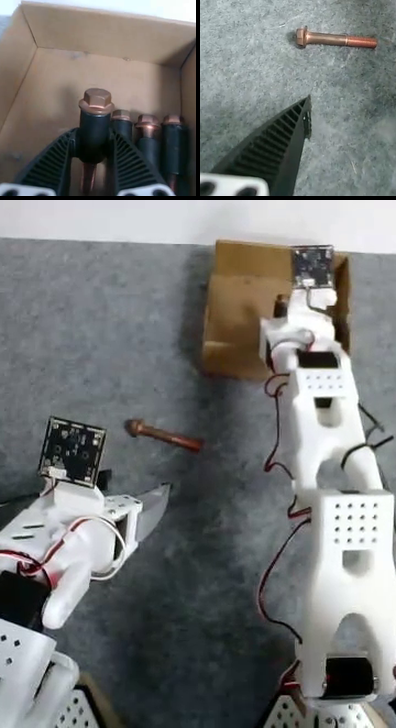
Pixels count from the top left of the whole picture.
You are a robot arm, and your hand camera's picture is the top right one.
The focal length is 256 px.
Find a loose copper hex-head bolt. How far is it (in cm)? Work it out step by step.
Pixel: (335, 38)
Opposite edges: (296, 36), (375, 38)
Apparent size = √((375 - 296)² + (38 - 36)²) = 79 px
Real size ≈ 7.4 cm
Distance from the camera = focal length × real size / apparent size = 256 × 7.4 / 79 = 24.0 cm
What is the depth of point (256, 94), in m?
0.217
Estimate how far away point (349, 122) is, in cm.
20.9
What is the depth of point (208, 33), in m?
0.245
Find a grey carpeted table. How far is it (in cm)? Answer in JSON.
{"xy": [213, 12], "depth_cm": 25.7}
